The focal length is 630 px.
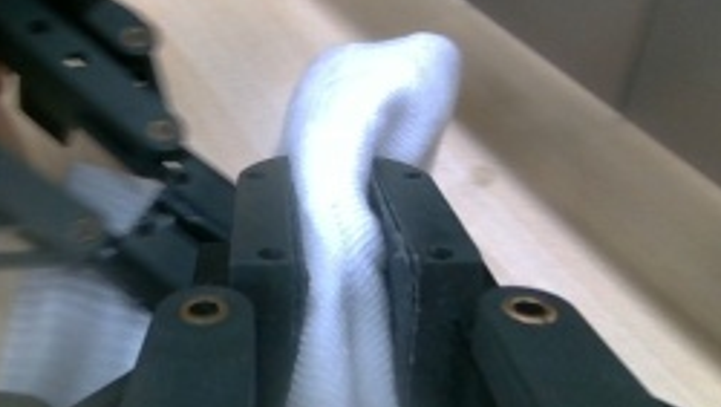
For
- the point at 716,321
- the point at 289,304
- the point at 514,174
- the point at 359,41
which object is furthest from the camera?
the point at 359,41

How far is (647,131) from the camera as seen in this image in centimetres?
16.4

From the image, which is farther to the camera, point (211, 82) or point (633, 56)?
point (211, 82)

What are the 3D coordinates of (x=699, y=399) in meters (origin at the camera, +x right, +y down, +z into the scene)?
(0.067, 0.039, 0.137)

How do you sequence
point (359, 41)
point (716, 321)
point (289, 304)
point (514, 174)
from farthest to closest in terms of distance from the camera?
point (359, 41) > point (514, 174) > point (716, 321) > point (289, 304)

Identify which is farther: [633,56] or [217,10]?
[217,10]

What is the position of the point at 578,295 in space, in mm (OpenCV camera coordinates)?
(48, 20, 150)

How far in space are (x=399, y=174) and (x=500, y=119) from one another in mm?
84

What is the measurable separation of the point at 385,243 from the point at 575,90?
0.107 meters

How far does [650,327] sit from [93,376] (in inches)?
4.64

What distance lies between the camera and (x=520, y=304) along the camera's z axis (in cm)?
7.4

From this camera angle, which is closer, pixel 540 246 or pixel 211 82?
pixel 540 246

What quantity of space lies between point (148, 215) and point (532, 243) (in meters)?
0.091

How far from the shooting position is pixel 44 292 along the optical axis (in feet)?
0.439

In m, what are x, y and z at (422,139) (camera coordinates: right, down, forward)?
(0.012, -0.013, 0.126)

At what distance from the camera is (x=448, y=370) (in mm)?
80

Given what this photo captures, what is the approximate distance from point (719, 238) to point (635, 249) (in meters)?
0.017

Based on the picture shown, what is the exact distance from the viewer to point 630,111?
0.164 meters

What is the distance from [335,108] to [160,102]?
0.167 ft

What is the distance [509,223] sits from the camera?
0.160 m

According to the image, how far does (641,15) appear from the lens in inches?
5.37

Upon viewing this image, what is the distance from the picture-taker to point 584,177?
0.535 feet

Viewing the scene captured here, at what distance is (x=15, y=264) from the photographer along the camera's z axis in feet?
0.364
